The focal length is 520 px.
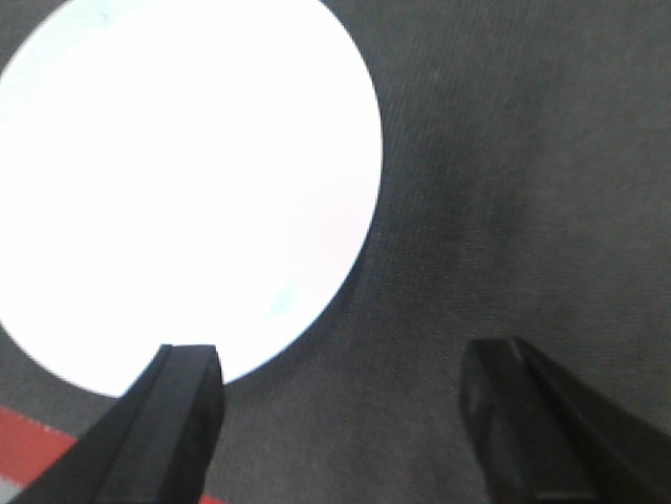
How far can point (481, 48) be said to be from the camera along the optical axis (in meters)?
0.233

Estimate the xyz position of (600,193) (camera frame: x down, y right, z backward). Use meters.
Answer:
(-0.016, 0.105, -0.207)

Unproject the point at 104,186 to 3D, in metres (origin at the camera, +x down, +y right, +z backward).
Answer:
(-0.023, -0.111, -0.251)

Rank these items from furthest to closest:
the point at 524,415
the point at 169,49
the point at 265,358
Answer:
the point at 169,49 → the point at 265,358 → the point at 524,415

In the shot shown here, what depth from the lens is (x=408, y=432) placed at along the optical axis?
214 mm

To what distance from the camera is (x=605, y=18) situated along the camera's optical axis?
0.727 ft

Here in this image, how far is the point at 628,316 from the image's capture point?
19.8cm

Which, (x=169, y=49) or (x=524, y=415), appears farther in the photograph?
(x=169, y=49)

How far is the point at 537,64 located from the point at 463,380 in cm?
16.7

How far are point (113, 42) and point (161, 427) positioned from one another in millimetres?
231

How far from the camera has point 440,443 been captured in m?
0.210

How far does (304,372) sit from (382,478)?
0.170 ft

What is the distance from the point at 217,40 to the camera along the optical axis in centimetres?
24.9

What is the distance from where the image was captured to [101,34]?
0.847ft

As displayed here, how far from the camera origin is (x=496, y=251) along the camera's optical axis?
214 mm

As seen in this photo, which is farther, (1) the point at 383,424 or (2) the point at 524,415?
(1) the point at 383,424

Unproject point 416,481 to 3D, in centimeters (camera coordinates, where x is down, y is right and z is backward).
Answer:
(9.6, 3.2, -20.4)

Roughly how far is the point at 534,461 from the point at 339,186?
0.516 ft

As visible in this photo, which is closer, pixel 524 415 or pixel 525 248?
pixel 524 415

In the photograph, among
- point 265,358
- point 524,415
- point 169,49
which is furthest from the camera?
point 169,49

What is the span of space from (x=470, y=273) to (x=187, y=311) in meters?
0.121

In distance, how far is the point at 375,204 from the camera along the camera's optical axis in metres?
0.228

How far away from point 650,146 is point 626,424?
16.3 cm
